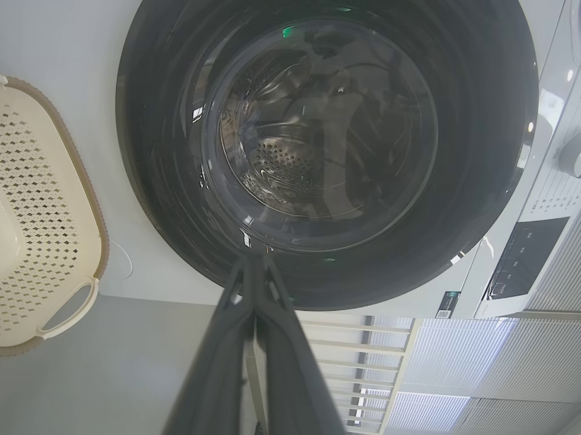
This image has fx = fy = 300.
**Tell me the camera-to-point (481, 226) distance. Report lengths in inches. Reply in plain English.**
In camera coordinates, point (481, 226) has a depth of 14.1 in.

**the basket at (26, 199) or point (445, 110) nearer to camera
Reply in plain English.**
Between the basket at (26, 199) and point (445, 110), the one closer to the camera is point (445, 110).

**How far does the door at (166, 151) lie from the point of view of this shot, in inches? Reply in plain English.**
From the viewpoint of this photo, the door at (166, 151) is 13.4 in away.

